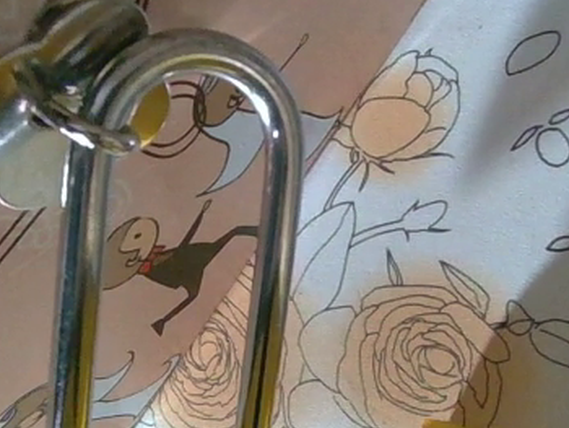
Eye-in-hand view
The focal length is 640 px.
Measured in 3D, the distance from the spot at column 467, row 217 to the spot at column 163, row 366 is 0.065 meters.
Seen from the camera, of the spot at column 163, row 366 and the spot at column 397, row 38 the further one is the spot at column 163, row 366.
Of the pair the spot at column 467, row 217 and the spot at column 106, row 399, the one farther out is the spot at column 106, row 399.
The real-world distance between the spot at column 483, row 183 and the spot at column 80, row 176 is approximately 0.058 meters.
